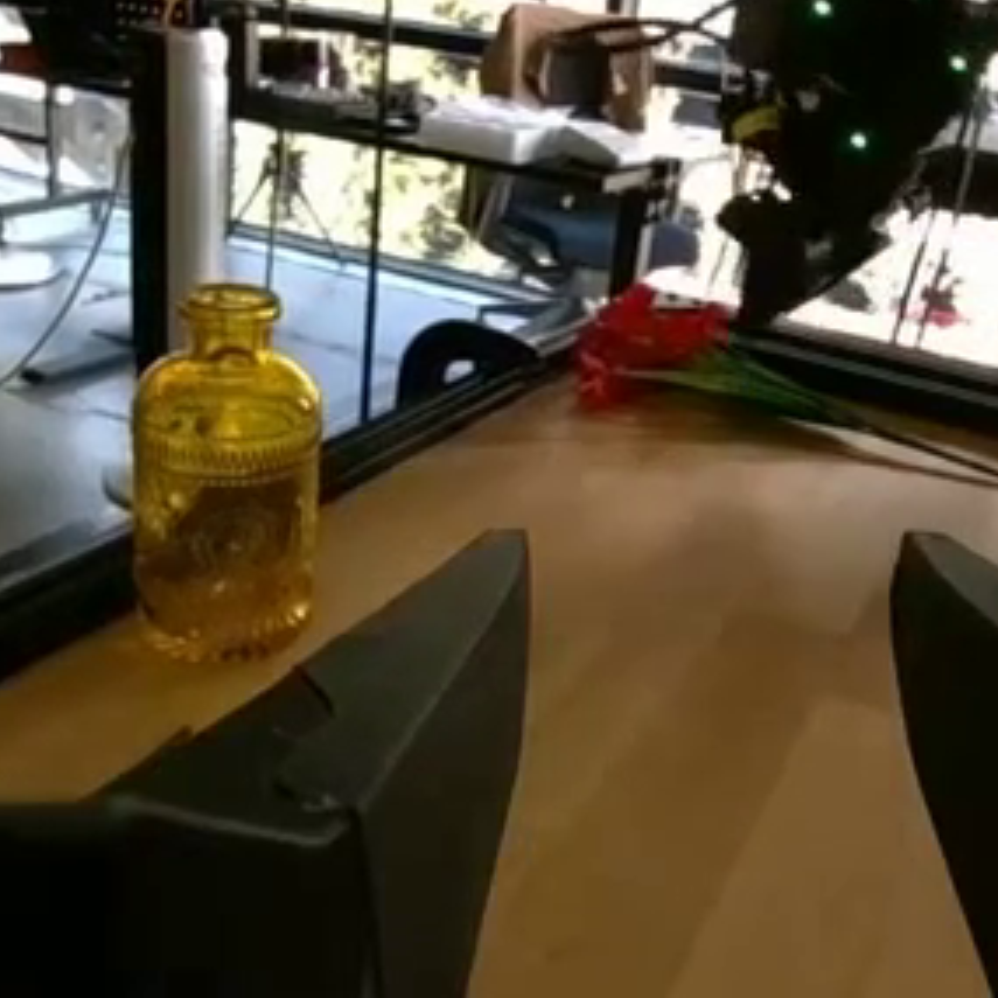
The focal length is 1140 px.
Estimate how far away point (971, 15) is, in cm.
56.8
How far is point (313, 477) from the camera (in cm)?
39.8
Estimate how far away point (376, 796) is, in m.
0.06
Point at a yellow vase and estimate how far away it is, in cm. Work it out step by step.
Position in the image: (229, 477)
Edges: (225, 285), (225, 656)
Apparent size = 656 - 285 = 371 px
Actual size: about 12.8 cm
Distance from the camera = focal length * actual size / apparent size = 1140 * 12.8 / 371 = 39.3 cm
